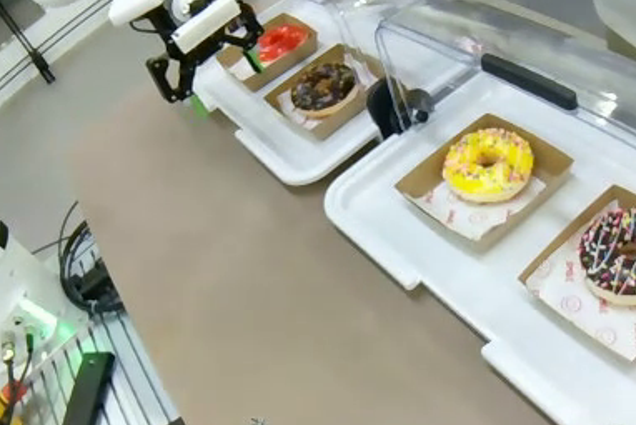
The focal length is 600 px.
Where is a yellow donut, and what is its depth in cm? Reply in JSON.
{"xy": [490, 164], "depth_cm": 62.5}
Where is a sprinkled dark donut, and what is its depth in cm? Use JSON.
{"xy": [323, 85], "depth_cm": 78.8}
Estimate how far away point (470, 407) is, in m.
0.50
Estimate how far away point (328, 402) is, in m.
0.54
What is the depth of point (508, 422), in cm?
48.6
